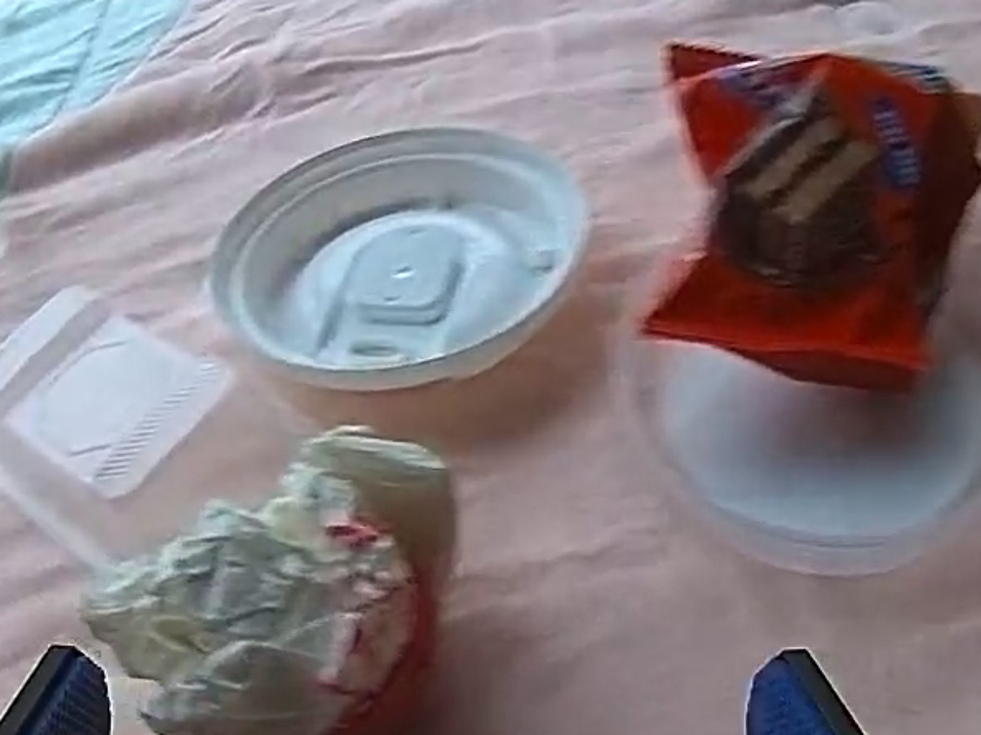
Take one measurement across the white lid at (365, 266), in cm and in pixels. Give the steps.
True span: about 9.7 cm
Edges: (211, 295), (586, 225)
Span in the image = sqrt((586 - 211)^2 + (295 - 225)^2) = 381 px
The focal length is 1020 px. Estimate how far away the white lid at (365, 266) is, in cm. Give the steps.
Depth = focal length * true span / span in the image = 1020 * 9.7 / 381 = 26.0 cm
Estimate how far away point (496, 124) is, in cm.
30.7
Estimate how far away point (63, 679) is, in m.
0.103
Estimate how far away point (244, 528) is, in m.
0.163
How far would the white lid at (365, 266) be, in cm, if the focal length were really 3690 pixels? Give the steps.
Depth = focal length * true span / span in the image = 3690 * 9.7 / 381 = 93.9 cm
